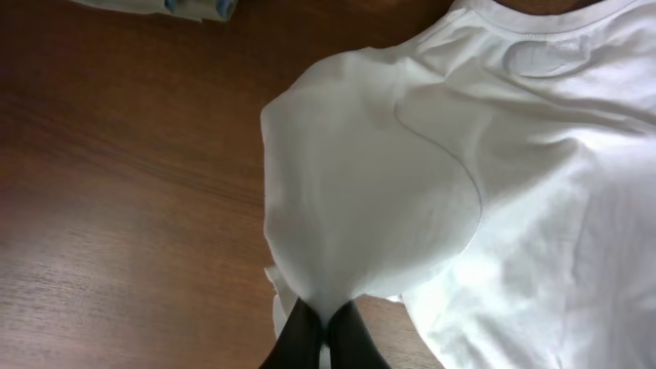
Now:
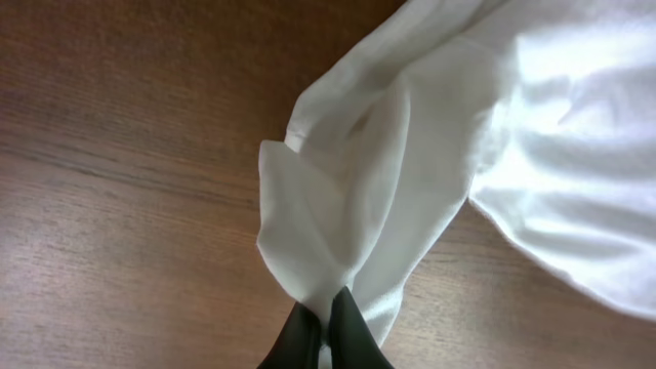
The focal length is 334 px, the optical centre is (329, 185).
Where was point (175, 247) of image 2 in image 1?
[254, 242]
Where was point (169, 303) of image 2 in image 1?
[244, 284]
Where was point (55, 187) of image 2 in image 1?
[184, 200]
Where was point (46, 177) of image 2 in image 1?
[180, 193]
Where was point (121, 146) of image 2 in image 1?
[229, 174]
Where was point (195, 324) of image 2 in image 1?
[260, 300]
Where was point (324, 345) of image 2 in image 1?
on the gripper
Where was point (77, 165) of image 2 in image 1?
[200, 186]
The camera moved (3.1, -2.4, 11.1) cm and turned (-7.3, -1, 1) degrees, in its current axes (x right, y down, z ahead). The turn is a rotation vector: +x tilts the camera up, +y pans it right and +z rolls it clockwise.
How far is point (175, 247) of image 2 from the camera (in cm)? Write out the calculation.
Match in image 1: (254, 242)
Lens distortion: small
Corrected for the turn = (254, 242) rotated by (7.3, 1, -1) degrees = (262, 200)
Disparity in x = 262 − 175 = 87 px
Pixels from centre = 262 − 329 = -67 px
Depth = (focal length × move right − pixels from centre × move ahead) / disparity = (334 × 3.1 − (-67) × 11.1) / 87 = (1035.4 − (-743.7)) / 87 = 1779.1 / 87 = 20.4 cm
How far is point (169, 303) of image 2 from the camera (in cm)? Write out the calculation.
Match in image 1: (244, 284)
Lens distortion: small
Corrected for the turn = (244, 284) rotated by (7.3, 1, -1) degrees = (254, 240)
Disparity in x = 254 − 169 = 85 px
Pixels from centre = 254 − 329 = -75 px
Depth = (focal length × move right − pixels from centre × move ahead) / disparity = (334 × 3.1 − (-75) × 11.1) / 85 = (1035.4 − (-832.5)) / 85 = 1867.9 / 85 = 22.0 cm
